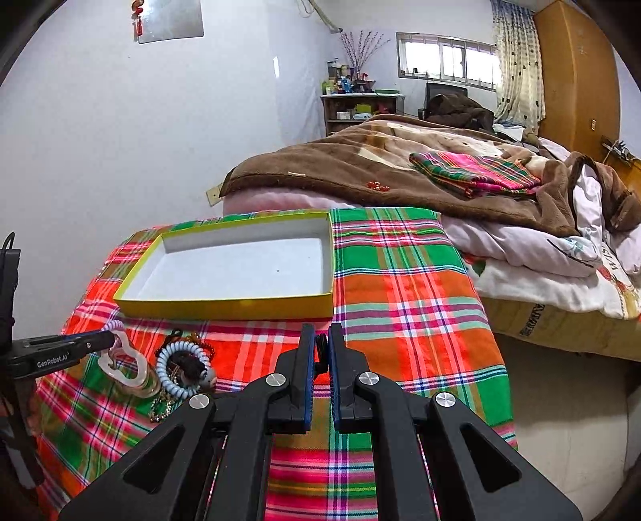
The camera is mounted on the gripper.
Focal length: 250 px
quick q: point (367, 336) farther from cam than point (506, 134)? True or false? false
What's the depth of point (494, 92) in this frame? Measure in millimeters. 1438 millimetres
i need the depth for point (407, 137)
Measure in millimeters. 890 millimetres
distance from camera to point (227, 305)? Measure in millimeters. 222 millimetres
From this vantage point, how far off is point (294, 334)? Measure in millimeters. 225 millimetres
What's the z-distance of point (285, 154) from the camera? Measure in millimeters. 592 millimetres
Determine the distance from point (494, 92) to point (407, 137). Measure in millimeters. 1823 millimetres
